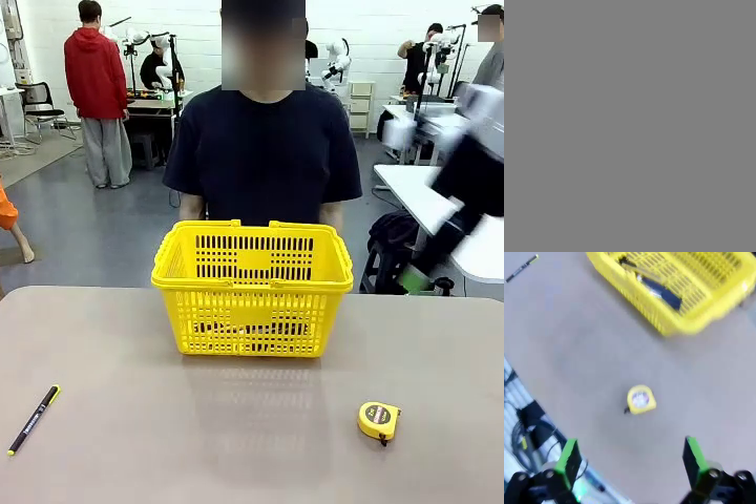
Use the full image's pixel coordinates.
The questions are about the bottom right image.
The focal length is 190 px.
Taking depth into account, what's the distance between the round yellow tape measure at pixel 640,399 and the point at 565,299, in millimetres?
Just about 327 mm.
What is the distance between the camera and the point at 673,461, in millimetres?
About 433 mm.
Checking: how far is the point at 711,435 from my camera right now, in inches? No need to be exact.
17 in from the camera.
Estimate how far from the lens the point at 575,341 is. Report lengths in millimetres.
Around 453 mm.
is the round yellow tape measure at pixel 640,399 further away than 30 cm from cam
yes
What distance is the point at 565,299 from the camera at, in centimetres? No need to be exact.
Around 46 cm.
